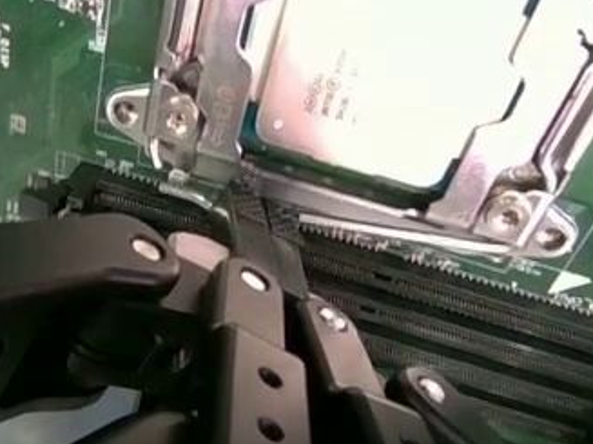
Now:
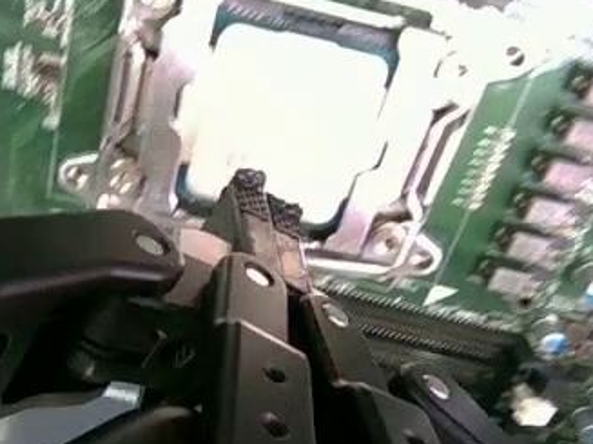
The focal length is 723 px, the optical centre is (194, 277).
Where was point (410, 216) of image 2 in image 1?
[543, 184]
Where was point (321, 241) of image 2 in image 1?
[422, 209]
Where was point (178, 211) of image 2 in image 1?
[244, 161]
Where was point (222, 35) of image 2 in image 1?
out of view
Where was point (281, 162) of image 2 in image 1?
[376, 108]
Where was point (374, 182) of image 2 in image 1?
[499, 138]
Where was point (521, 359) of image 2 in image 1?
out of view
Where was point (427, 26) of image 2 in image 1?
out of view
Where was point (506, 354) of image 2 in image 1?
out of view
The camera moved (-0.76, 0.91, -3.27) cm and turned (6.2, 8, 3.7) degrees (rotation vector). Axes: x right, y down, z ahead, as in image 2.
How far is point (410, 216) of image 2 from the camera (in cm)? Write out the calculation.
In image 1: (543, 184)
Lens distortion: small
Corrected for the turn = (543, 184) rotated by (-6.2, -8, -3.7) degrees = (419, 248)
Parallax in y = 248 − 216 = 32 px
Pixels from centre = 248 − 277 = -29 px
Depth = (focal length × move down − pixels from centre × move ahead) / parallax = (723 × 0.91 − (-29) × (-3.27)) / 32 = (657.93 − 94.83) / 32 = 563.1 / 32 = 17.6 cm
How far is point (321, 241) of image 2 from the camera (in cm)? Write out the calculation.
In image 1: (422, 209)
Lens distortion: small
Corrected for the turn = (422, 209) rotated by (-6.2, -8, -3.7) degrees = (312, 278)
Parallax in y = 278 − 241 = 37 px
Pixels from centre = 278 − 277 = 1 px
Depth = (focal length × move down − pixels from centre × move ahead) / parallax = (723 × 0.91 − 1 × (-3.27)) / 37 = (657.93 − (-3.27)) / 37 = 661.2 / 37 = 17.9 cm
